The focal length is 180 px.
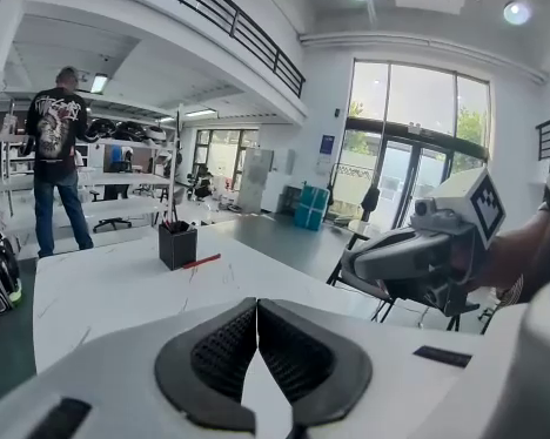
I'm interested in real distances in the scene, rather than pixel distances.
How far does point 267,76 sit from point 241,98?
1.283m

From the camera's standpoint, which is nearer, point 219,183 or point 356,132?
point 356,132

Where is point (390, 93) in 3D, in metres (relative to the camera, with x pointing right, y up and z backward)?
(2.932, 3.043, -3.458)

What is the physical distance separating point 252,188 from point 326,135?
2406 millimetres

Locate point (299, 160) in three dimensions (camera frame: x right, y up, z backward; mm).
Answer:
(657, 1570, -4584)

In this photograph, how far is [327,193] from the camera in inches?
142.07

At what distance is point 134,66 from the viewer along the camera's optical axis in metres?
1.881

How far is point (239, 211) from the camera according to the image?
4846 mm

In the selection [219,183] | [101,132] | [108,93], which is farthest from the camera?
[219,183]

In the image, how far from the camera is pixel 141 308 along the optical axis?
30.7 centimetres

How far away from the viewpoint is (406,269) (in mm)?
152

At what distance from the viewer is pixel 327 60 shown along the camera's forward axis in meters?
3.737

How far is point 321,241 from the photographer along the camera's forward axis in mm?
3304

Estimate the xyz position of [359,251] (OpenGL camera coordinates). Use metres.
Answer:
(0.093, -0.036, -0.190)

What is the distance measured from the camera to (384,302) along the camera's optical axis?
1.344 meters

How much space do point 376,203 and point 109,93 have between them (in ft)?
22.848

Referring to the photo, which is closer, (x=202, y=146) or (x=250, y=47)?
(x=250, y=47)

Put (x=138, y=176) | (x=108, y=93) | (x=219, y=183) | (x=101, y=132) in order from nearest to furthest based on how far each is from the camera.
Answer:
1. (x=101, y=132)
2. (x=138, y=176)
3. (x=108, y=93)
4. (x=219, y=183)

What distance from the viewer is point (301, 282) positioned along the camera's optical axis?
1.840 ft

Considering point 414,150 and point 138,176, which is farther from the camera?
point 414,150

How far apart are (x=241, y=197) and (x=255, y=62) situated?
3461mm

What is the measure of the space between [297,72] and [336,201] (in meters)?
3.453

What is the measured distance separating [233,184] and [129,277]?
18.579 ft
